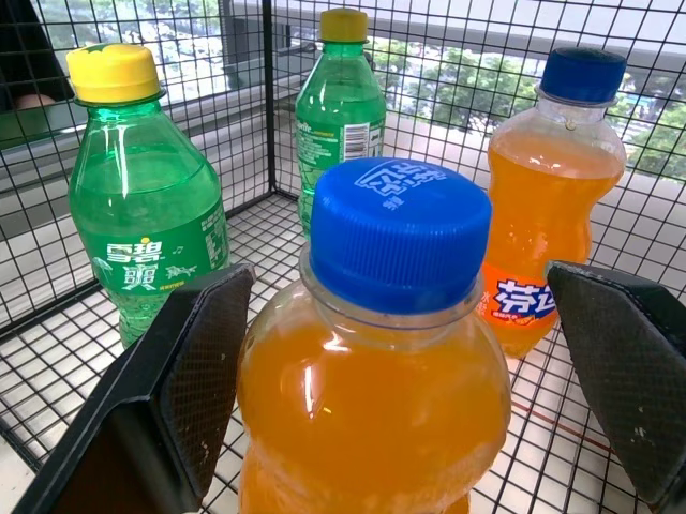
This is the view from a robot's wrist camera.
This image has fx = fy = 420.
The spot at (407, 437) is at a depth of 0.073 m.
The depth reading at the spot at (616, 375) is 0.075 m.
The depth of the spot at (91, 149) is 0.157 m.
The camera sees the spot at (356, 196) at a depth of 0.063 m.
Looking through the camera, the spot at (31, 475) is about 0.185 m away.
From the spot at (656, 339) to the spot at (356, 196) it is 0.052 m.
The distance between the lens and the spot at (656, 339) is 0.065 m.
